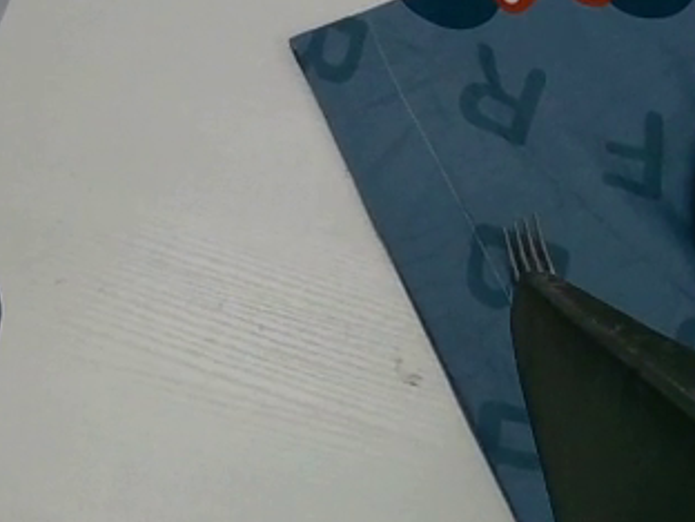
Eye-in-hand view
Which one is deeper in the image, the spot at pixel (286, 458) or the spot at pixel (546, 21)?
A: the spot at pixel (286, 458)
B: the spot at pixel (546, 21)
B
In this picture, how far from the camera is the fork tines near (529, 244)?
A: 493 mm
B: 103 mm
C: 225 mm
A
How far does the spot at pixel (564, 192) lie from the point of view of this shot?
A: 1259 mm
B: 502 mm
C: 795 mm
B
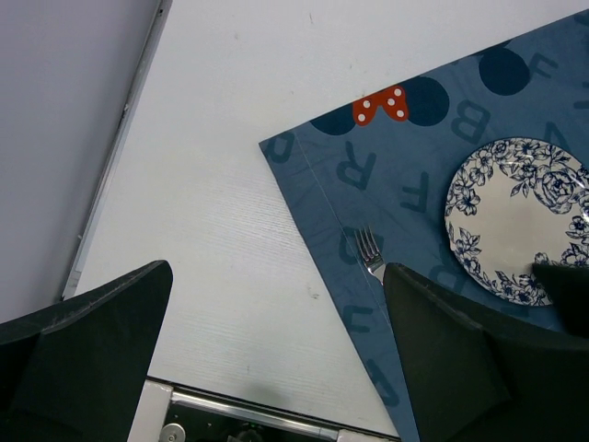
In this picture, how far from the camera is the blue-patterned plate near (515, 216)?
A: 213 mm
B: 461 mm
B
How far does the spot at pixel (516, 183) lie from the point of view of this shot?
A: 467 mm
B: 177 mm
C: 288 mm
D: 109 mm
A
